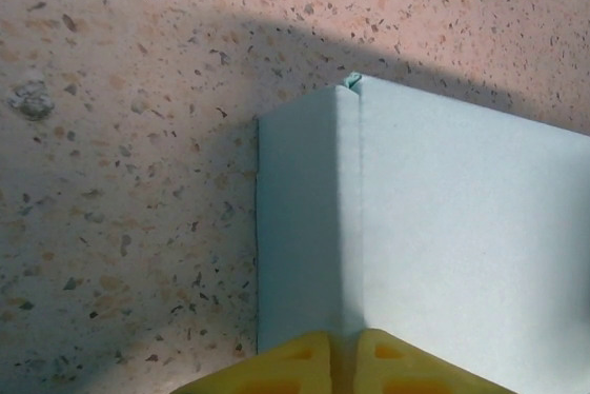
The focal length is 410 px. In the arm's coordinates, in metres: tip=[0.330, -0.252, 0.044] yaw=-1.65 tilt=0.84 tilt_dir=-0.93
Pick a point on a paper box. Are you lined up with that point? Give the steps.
Paper box: at (463, 257)
Where the gripper would land, going straight down: (279, 329)
Offset right in the image ≈ 0.038 m
Offset up in the image ≈ 0.020 m
Image right, in the arm's axes = (cos(yaw), sin(yaw)) = (cos(-1.65), sin(-1.65)) = (-0.079, -0.997)
Image up, in the arm's axes = (-sin(yaw), cos(yaw)) = (0.997, -0.079)
Move = offset right × image right + offset up × image up = 0.038 × (-0.079, -0.997) + 0.020 × (0.997, -0.079) = (0.017, -0.039) m
Target = tip + move = (0.330, -0.252) + (0.017, -0.039) = (0.347, -0.291) m
Distance to move = √(0.017² + (-0.039)²) = 0.043 m
Lined up (within 0.02 m)? 0.043 ≥ 0.02, so no
